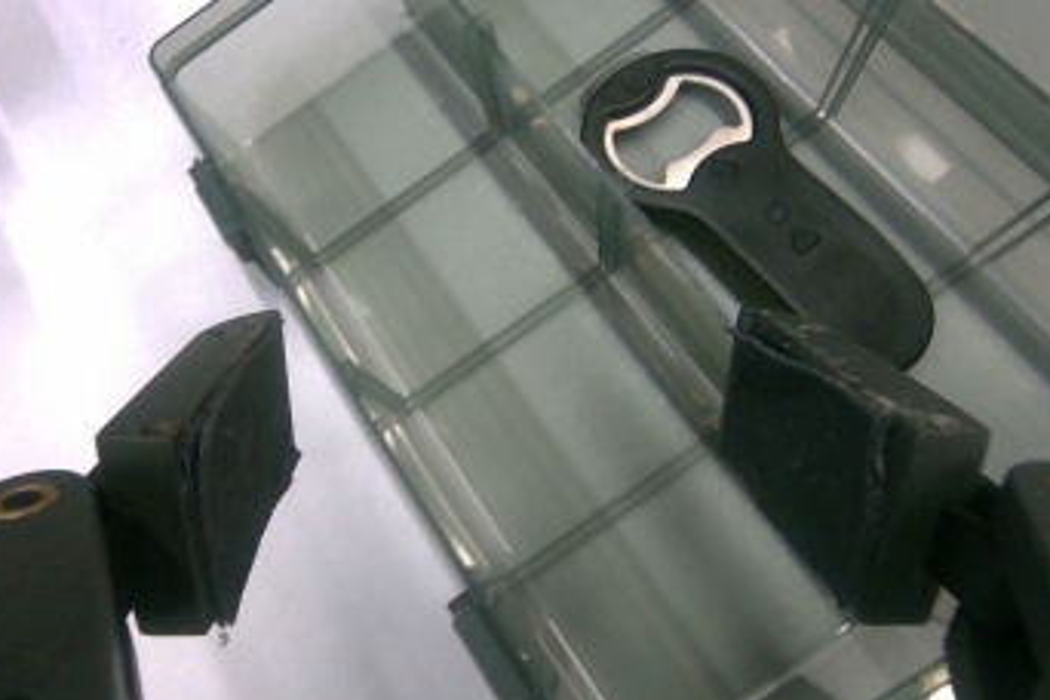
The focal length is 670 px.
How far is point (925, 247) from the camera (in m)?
0.152
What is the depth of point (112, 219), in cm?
20.3
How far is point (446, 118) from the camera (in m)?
0.186
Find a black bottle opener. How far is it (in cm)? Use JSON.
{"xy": [738, 185], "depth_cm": 15.4}
